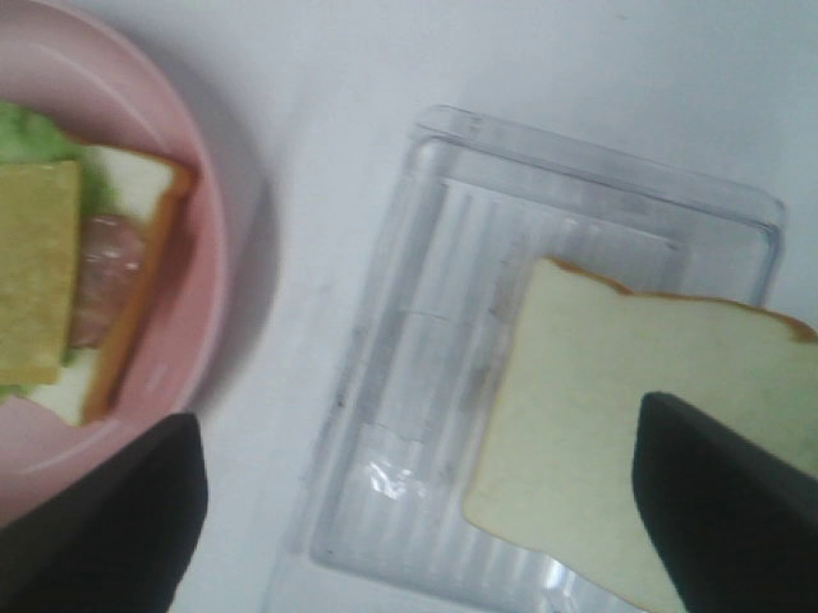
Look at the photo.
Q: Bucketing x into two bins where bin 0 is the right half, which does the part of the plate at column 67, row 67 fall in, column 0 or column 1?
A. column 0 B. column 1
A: B.
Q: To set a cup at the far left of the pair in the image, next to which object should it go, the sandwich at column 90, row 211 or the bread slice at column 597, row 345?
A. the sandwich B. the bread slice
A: A.
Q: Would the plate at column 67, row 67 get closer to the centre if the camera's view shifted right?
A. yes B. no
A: B.
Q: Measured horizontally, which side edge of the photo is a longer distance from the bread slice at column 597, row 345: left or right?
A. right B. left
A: B.
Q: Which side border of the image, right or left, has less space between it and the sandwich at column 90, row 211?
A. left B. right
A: A.
